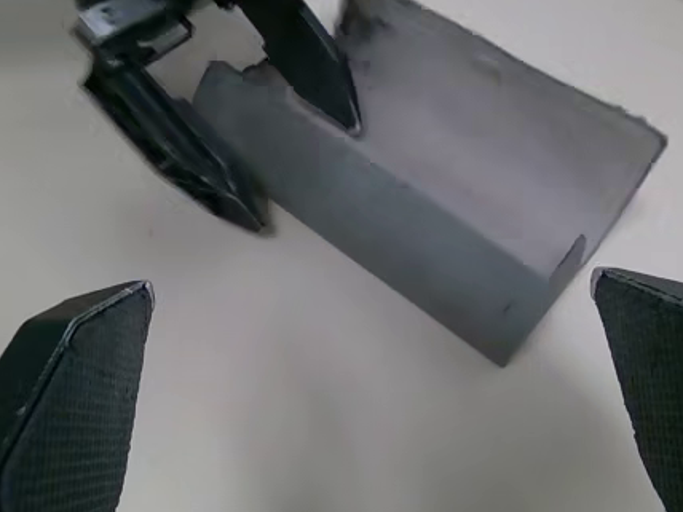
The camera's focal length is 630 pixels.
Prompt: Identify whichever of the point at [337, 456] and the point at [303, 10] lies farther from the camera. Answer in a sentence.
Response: Of the point at [337, 456] and the point at [303, 10], the more distant from the viewpoint is the point at [303, 10].

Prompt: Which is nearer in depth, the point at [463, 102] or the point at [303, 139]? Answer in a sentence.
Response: Between the point at [463, 102] and the point at [303, 139], the one that comes first in depth is the point at [303, 139].

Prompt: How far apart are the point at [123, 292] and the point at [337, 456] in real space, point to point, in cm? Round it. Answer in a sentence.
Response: A string stretched from the point at [123, 292] to the point at [337, 456] would measure 11 cm.

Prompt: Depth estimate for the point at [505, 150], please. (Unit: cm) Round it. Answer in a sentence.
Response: From the viewpoint of this photo, the point at [505, 150] is 26 cm away.

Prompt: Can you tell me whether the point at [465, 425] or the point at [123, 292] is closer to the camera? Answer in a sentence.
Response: Comparing the point at [465, 425] with the point at [123, 292], the nearer to the camera is the point at [123, 292].

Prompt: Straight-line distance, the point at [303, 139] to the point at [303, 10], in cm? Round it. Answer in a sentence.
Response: The point at [303, 10] lies at a distance from the point at [303, 139] of about 7 cm.

